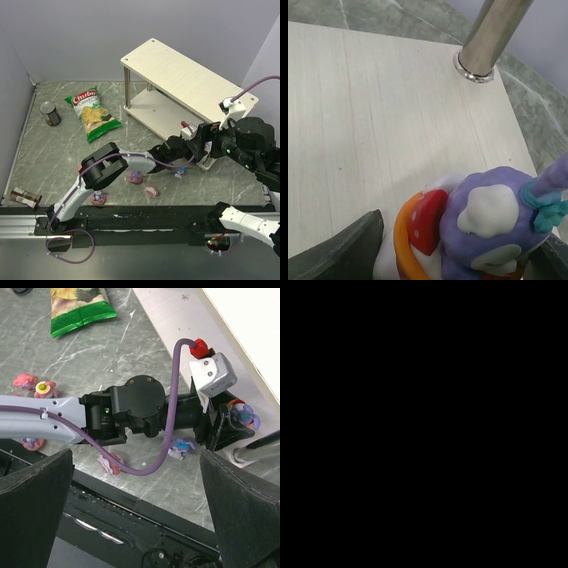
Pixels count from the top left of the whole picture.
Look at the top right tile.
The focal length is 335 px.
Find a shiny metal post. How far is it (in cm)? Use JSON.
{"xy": [493, 20], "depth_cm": 19.6}
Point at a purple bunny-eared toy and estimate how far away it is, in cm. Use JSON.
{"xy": [489, 224], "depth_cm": 9.1}
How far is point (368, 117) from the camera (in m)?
0.181
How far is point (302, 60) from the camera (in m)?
0.182
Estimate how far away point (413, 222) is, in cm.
11.1
